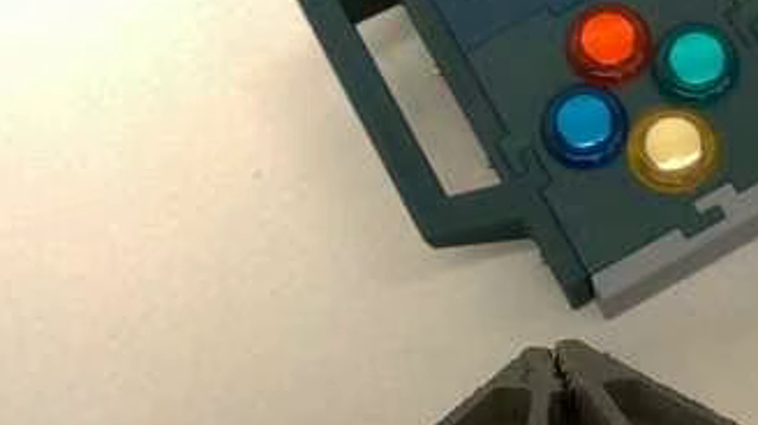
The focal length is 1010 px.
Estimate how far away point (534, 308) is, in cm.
44.6
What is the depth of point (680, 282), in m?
0.44
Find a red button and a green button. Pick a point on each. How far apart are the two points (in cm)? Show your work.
Red button: at (608, 45), depth ≈ 36.8 cm
Green button: at (699, 63), depth ≈ 36.2 cm
Offset in the image plane ≈ 3.3 cm
Depth offset = 36.8 - 36.2 = 0.6 cm
Total distance = √(offset in the image plane² + depth offset²) = √(3.3² + 0.6²) = 3.4 cm
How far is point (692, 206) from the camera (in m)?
0.36
